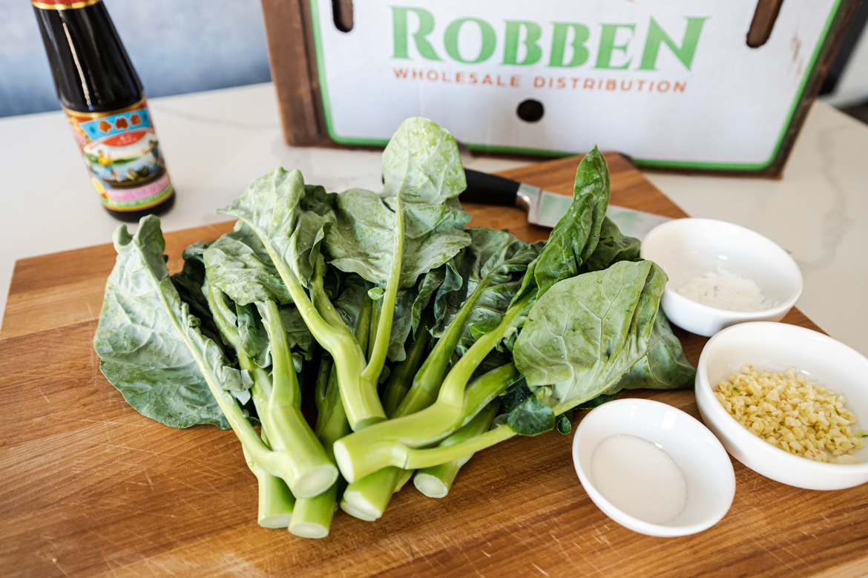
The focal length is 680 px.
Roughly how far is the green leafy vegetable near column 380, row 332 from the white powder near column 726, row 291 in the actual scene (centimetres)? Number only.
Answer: 20.8
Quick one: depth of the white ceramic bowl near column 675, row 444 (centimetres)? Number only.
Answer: 33.7
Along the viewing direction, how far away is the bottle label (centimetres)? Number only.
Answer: 44.8
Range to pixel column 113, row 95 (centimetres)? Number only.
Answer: 43.5
